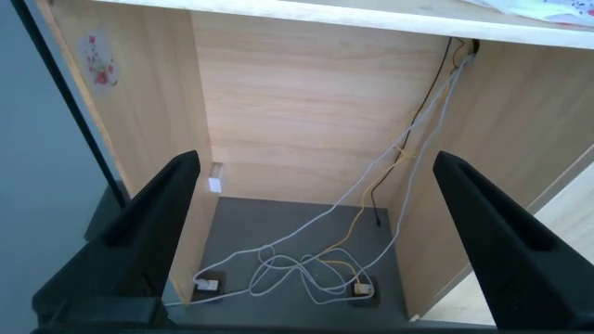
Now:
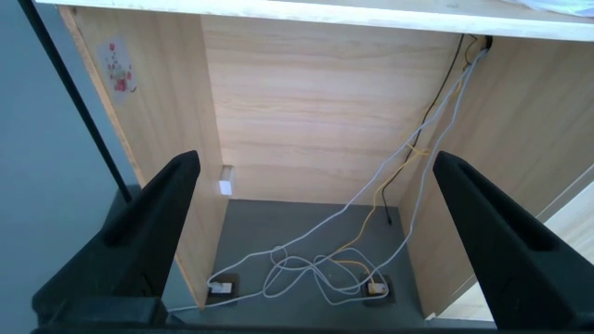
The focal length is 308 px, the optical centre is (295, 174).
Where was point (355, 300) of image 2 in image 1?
[340, 300]
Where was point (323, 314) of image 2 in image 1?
[308, 314]
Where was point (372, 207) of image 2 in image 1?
[361, 208]
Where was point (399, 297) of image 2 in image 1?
[384, 298]
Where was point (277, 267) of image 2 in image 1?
[264, 266]
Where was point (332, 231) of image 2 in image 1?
[321, 231]
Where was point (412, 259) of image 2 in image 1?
[399, 260]
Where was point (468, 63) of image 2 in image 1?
[455, 67]
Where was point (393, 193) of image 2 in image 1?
[382, 195]
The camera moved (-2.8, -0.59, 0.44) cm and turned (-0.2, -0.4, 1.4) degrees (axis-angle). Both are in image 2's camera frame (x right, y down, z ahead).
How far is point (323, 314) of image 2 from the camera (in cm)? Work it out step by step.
In image 1: (308, 314)
Lens distortion: small
Corrected for the turn = (308, 314) rotated by (0.2, 0.4, -1.4) degrees = (314, 312)
Disparity in x = 314 - 323 = -9 px, too small to triangulate
Depth ≈ 93.8 cm
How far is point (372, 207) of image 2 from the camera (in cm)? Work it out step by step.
In image 1: (361, 208)
Lens distortion: small
Corrected for the turn = (361, 208) rotated by (0.2, 0.4, -1.4) degrees = (364, 205)
Disparity in x = 364 - 372 = -8 px, too small to triangulate
Depth ≈ 118.8 cm
